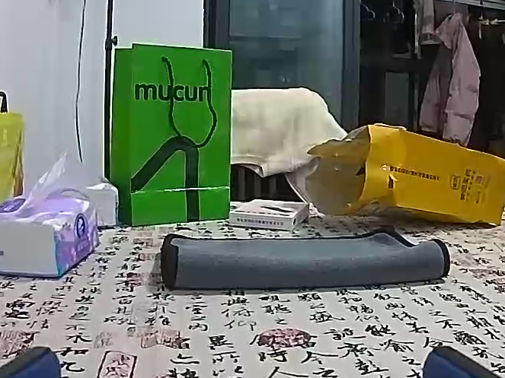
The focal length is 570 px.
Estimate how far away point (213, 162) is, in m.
0.892
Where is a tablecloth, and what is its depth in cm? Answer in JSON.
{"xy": [323, 352], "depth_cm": 40.2}
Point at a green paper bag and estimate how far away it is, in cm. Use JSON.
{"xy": [170, 135], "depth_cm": 85.2}
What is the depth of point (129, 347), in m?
0.396
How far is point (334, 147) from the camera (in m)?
0.840
